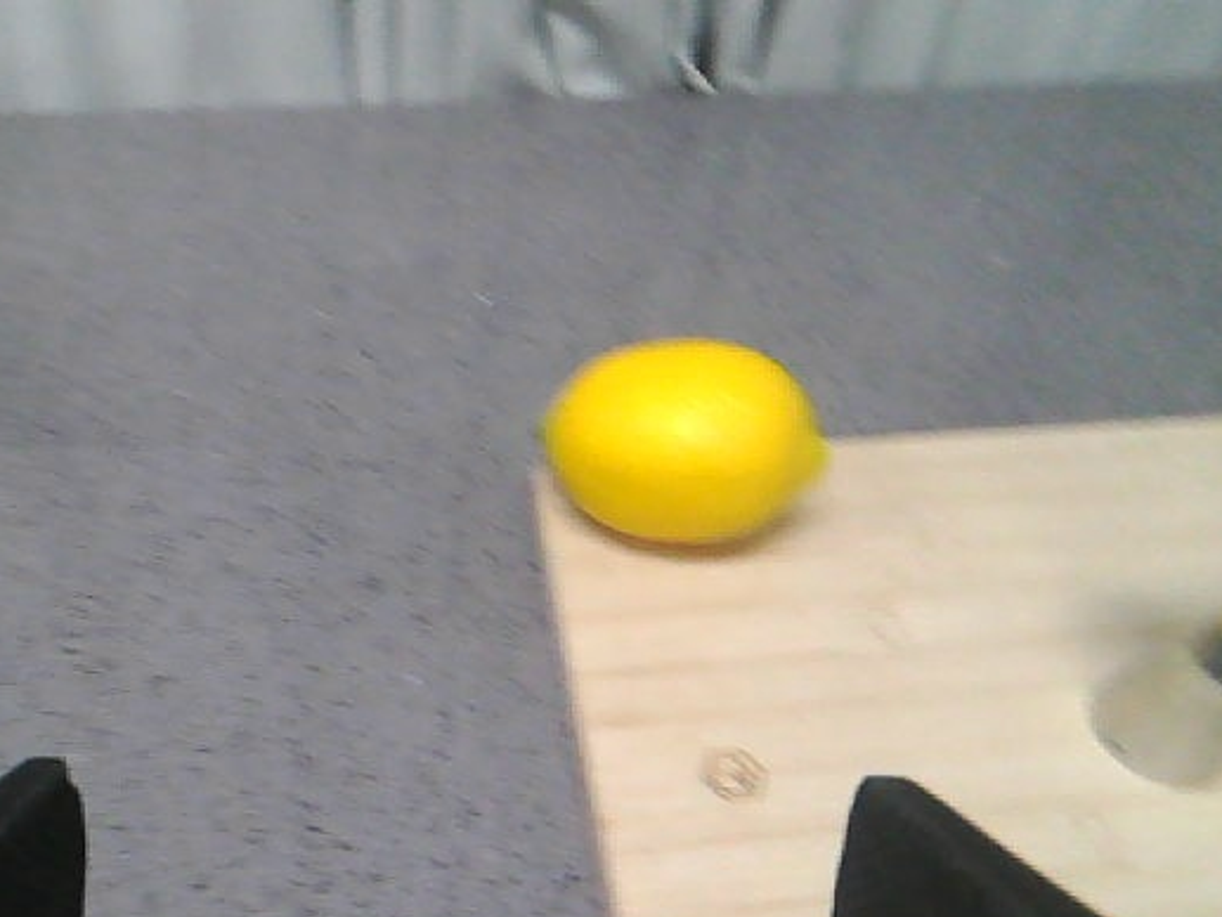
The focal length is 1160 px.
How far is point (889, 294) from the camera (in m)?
0.529
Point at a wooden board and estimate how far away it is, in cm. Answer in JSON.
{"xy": [944, 712], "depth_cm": 34.9}
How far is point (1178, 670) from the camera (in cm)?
33.3
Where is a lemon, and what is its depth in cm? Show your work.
Location: (684, 440)
Edge pixels: (544, 443), (826, 443)
Apparent span = 826 - 544 = 282 px
Actual span ≈ 8.8 cm
Distance = focal length * actual span / apparent span = 1160 * 8.8 / 282 = 36.2 cm
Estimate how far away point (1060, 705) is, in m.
0.353
